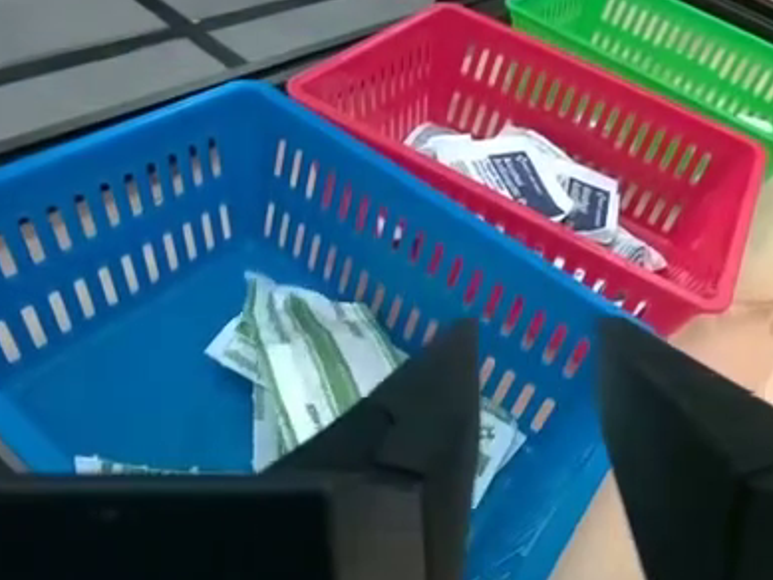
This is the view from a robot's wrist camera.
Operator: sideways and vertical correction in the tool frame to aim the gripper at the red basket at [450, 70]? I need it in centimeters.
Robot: Move 2.6 centimeters left and 2.6 centimeters up.
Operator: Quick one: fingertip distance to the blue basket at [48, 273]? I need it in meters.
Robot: approx 0.141 meters
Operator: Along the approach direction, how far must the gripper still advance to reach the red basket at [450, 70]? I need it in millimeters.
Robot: Still 210 millimeters.
